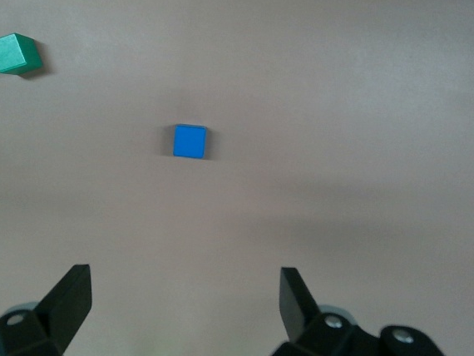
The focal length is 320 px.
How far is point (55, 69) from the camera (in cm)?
54.7
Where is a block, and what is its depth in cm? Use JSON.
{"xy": [14, 52], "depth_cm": 49.1}
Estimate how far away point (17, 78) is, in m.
0.550
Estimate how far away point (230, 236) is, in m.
0.605
